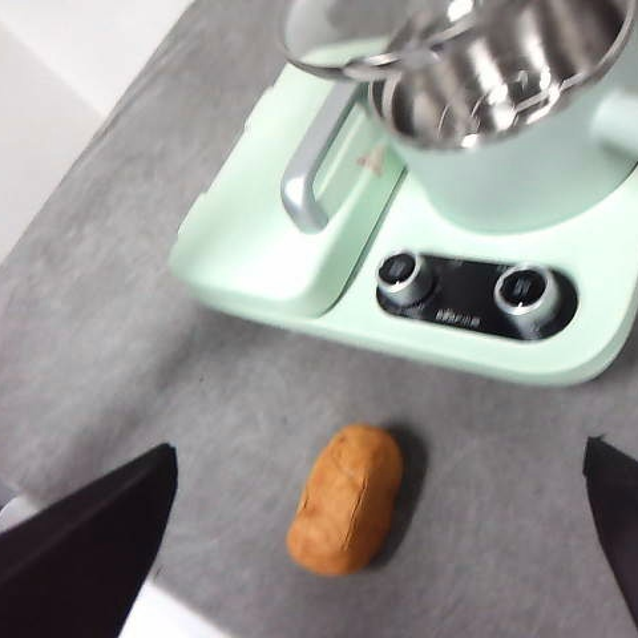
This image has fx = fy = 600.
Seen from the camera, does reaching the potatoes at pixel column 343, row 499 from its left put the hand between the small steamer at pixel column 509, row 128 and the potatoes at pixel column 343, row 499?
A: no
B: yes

A

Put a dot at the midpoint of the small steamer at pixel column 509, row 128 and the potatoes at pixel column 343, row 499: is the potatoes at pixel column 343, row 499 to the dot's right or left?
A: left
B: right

A

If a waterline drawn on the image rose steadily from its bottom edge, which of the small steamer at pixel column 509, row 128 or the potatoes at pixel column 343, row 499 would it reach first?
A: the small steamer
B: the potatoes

B

